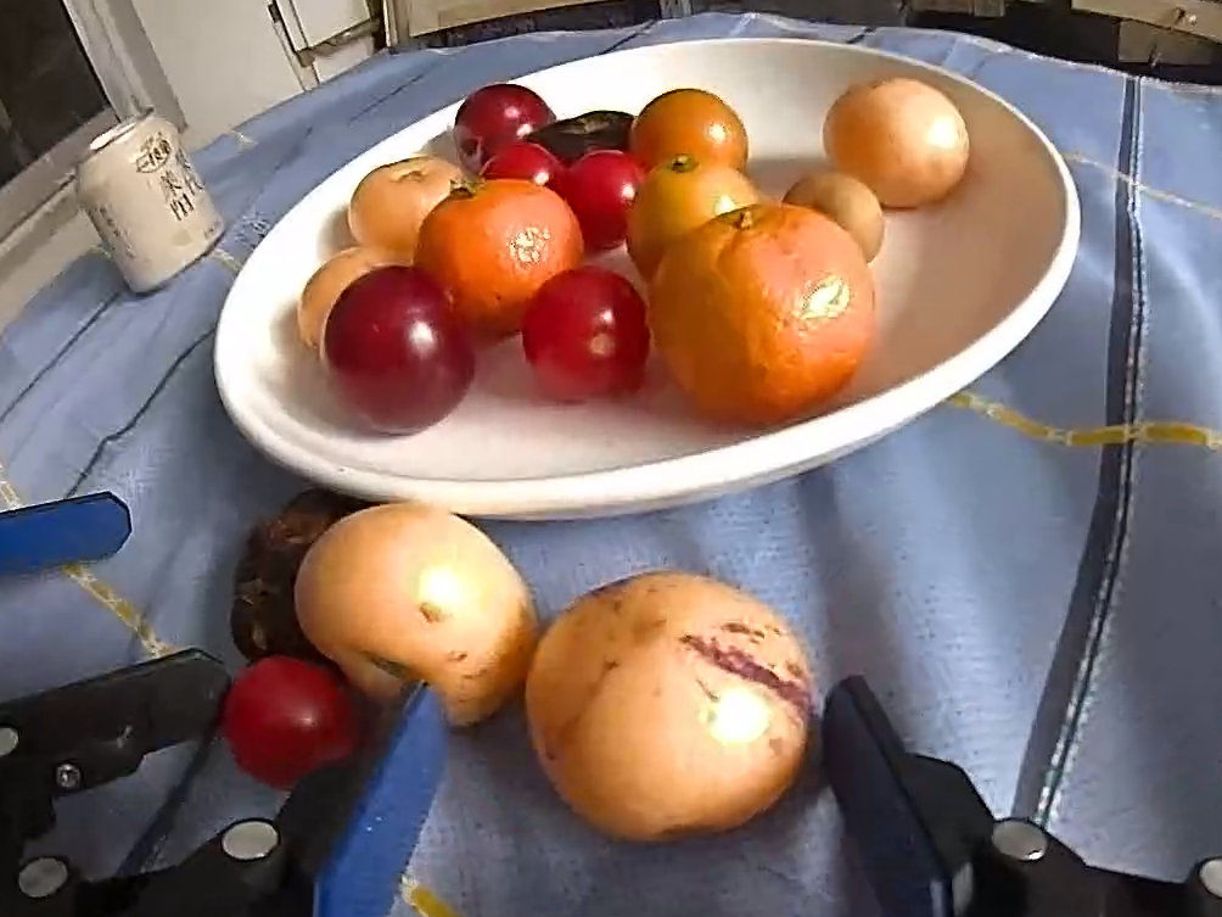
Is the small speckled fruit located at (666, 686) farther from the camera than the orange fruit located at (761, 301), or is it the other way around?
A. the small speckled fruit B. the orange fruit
B
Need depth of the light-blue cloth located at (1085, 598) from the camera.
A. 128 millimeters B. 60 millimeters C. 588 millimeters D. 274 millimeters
A
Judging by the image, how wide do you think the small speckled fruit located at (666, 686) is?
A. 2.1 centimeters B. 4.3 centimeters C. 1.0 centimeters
B
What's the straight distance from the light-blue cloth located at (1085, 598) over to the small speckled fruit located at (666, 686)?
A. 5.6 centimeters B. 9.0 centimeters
B
